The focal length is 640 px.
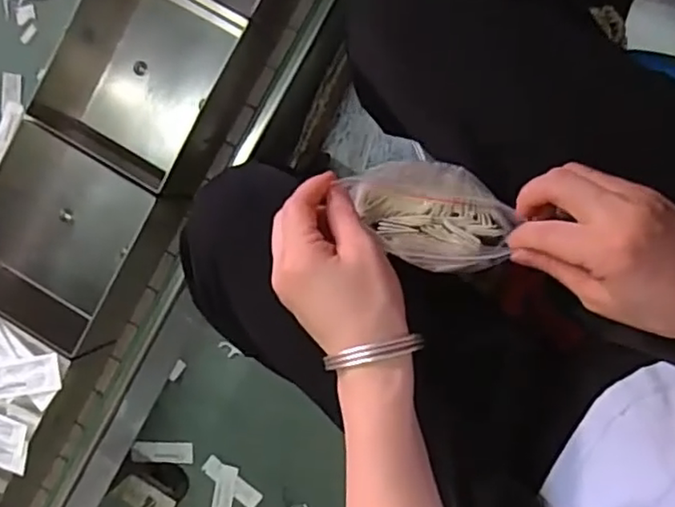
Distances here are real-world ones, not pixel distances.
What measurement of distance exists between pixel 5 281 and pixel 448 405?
0.409 metres

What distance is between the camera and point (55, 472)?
2.107 ft

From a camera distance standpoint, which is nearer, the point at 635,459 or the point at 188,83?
the point at 635,459

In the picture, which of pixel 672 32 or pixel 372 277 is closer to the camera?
pixel 372 277

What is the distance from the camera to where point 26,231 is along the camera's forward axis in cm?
58.5

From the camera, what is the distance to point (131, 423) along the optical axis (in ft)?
2.545

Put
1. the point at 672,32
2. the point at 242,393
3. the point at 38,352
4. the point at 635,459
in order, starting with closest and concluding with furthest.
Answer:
the point at 635,459 → the point at 38,352 → the point at 672,32 → the point at 242,393

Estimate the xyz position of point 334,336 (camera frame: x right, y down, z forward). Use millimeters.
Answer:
(-2, 48, 371)

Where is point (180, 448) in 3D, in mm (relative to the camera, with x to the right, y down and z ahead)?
(-228, 282, 932)

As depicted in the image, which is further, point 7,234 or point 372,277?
point 7,234

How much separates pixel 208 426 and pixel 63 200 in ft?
1.421

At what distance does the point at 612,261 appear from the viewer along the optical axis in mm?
337

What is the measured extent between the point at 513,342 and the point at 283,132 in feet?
0.971

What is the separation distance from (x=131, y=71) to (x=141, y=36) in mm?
34

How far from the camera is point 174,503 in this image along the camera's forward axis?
2.891ft

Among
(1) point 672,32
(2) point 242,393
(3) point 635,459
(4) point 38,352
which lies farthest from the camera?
(2) point 242,393

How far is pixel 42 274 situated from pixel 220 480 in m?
0.448

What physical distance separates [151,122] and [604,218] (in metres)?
0.419

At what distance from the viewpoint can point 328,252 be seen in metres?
0.371

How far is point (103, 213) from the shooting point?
0.605 meters

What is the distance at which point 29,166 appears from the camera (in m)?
0.552

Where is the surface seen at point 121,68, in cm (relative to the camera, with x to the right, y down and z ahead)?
(-19.8, -16.9, 58.9)

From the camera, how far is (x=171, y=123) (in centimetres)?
59.6
